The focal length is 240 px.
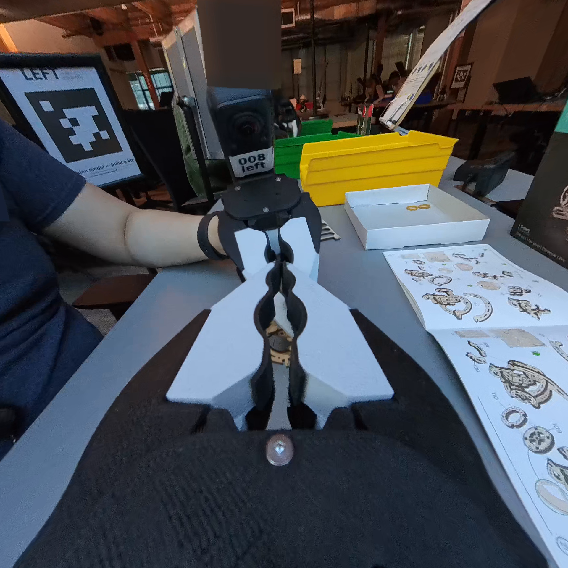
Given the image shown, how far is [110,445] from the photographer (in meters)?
0.055

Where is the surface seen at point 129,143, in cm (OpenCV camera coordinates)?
(-47.7, -43.5, 73.6)

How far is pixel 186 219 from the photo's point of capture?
1.160 ft

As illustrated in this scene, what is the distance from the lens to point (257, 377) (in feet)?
0.230

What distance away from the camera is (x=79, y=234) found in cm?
35.5

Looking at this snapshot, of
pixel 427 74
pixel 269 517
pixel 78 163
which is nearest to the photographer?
pixel 269 517

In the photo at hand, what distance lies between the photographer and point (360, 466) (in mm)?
48

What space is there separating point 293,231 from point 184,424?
16.6 cm

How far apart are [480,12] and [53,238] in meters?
1.261

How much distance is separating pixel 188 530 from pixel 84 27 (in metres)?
7.753

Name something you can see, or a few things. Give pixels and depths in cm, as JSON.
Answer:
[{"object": "yellow bin", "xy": [375, 168], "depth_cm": 47.9}, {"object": "green bin", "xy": [289, 154], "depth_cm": 73.9}, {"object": "white box", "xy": [415, 233], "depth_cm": 34.5}]

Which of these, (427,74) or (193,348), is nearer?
(193,348)

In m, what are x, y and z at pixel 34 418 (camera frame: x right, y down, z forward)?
(-0.254, 0.137, 0.243)

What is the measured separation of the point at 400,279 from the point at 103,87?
89.7 cm

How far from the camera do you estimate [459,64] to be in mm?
3606

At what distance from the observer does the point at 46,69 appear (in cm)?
56.3

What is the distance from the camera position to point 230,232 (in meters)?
0.206

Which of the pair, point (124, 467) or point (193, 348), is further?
point (193, 348)
